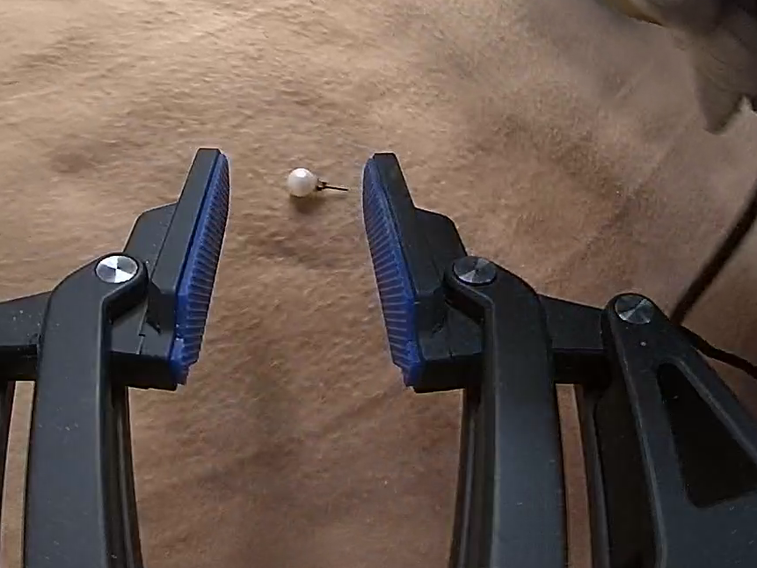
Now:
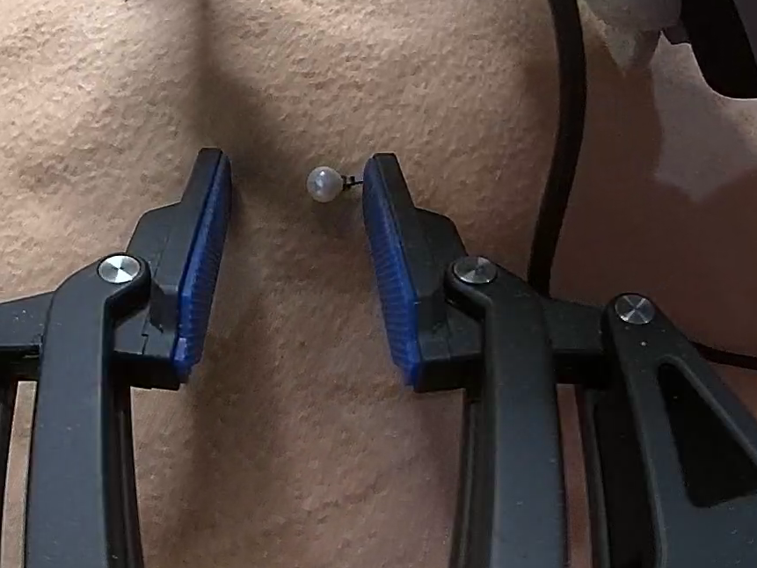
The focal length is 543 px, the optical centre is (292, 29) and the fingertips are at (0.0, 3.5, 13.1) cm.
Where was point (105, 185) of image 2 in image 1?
[125, 172]
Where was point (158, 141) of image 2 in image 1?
[170, 140]
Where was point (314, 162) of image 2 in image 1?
[294, 164]
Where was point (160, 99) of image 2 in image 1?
[173, 106]
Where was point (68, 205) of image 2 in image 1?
[94, 187]
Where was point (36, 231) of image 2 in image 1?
[67, 207]
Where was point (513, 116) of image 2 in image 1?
[459, 137]
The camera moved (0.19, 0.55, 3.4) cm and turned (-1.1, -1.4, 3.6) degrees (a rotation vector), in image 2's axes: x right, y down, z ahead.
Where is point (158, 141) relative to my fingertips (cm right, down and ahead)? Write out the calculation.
Match in image 1: (170, 140)
Lens distortion: small
Without the rotation = (170, 140) rotated by (1.1, 1.4, -3.6) degrees = (191, 136)
Disparity in x = 191 - 158 = 33 px
Pixels from centre = 191 - 292 = -101 px
Depth = (focal length * move right - pixels from centre * move ahead) / disparity = (543 * 0.19 - (-101) * 3.4) / 33 = (103.17 - (-343.4)) / 33 = 446.57 / 33 = 13.5 cm
Right of the camera = (x - centre x) * depth / focal length = (158 - 292) * 13.5 / 543 = -3.3 cm
Down from the camera = (y - centre y) * depth / focal length = (141 - 29) * 13.5 / 543 = 2.8 cm
Offset = (right, down, depth) - fingertips = (-3.3, 2.8, 13.5) - (0.0, 3.5, 13.1) = (-3.3, -0.7, 0.4) cm
Would closing now pinch that exact spot? maybe
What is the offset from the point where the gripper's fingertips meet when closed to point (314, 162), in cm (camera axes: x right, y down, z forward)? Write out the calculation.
Match in image 1: (294, 164)
Lens distortion: too large to triangulate
Depth by eye: about 13.0 cm
Right of the camera = (x - centre x) * depth / focal length = (314 - 292) * 13.0 / 543 = 0.5 cm
Down from the camera = (y - centre y) * depth / focal length = (162 - 29) * 13.0 / 543 = 3.2 cm
Offset = (right, down, depth) - fingertips = (0.5, 3.2, 13.0) - (0.0, 3.5, 13.1) = (0.5, -0.3, -0.1) cm
Would closing now pinch that exact spot? yes
